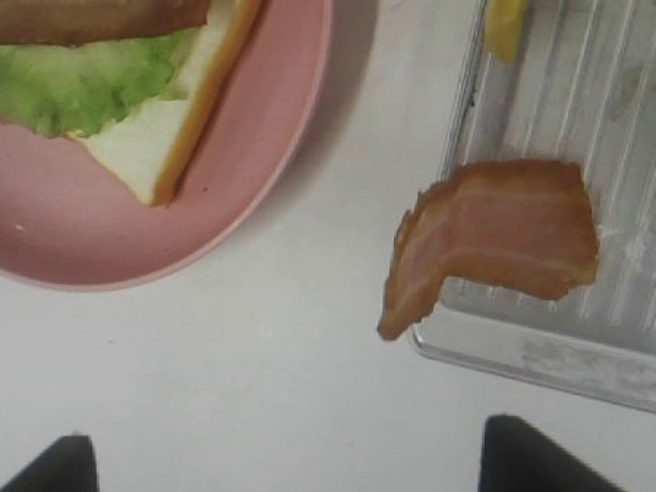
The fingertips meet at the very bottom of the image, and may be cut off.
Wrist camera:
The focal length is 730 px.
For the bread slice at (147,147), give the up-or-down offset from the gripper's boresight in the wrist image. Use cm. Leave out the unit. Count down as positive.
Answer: -2.3
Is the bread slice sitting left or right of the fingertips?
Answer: left
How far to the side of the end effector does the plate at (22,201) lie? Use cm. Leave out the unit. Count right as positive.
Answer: -10.5
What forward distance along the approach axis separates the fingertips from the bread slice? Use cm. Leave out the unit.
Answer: 18.2
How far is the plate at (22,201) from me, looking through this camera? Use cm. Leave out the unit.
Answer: 31.9
